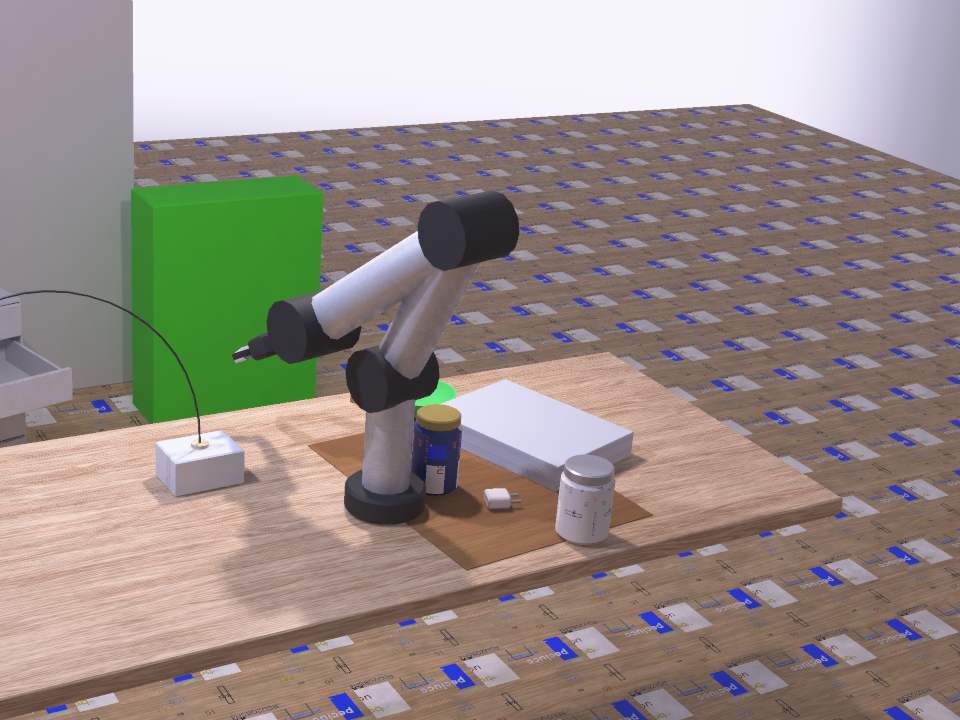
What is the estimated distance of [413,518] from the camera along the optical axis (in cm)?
204.5

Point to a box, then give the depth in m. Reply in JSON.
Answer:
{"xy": [534, 432], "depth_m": 2.243}

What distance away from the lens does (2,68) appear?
372.1cm

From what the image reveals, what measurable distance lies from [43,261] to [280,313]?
7.169ft

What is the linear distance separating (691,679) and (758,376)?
1699 mm

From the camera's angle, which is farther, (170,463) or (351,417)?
(351,417)

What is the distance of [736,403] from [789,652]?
1306mm

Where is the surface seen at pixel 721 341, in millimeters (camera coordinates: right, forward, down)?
(770, 4869, -59)

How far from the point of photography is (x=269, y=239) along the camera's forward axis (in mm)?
3924

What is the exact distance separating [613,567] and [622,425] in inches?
16.13

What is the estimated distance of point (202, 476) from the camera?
2070mm

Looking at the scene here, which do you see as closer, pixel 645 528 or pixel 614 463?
pixel 645 528

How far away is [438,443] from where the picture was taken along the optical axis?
2083 mm

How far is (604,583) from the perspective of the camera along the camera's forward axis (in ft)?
11.18

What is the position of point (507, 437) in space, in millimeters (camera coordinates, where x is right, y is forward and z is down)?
(40, 2220, 113)

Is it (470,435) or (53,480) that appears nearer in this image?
(53,480)

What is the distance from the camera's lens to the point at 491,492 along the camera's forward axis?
6.897 feet

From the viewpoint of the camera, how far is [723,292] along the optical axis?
531.3cm
